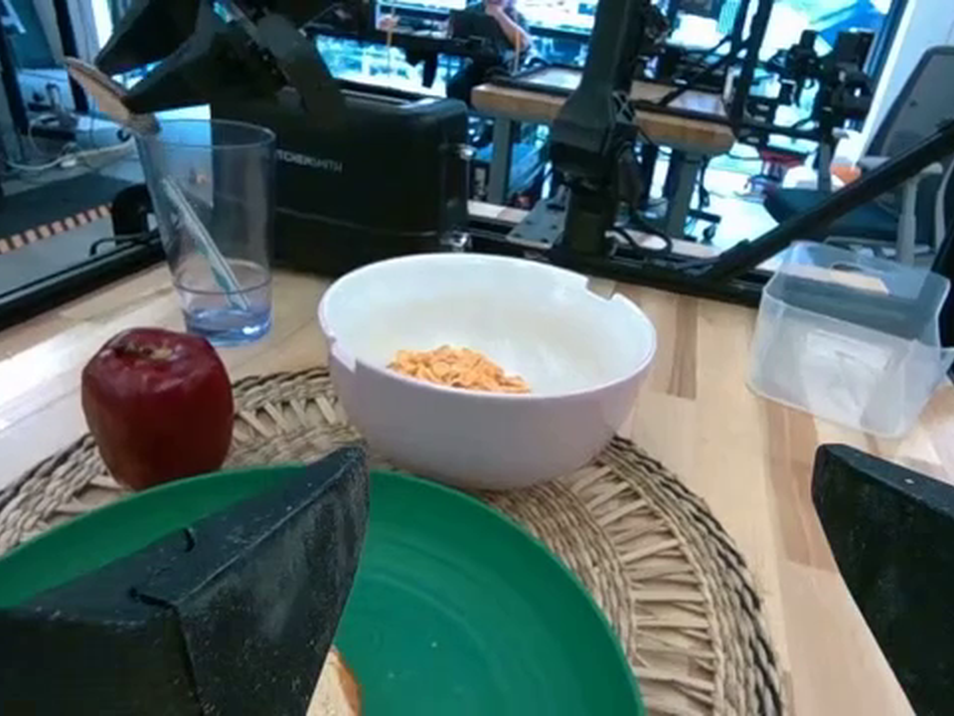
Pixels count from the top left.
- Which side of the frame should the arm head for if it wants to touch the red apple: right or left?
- Left
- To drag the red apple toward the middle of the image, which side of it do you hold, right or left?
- Right
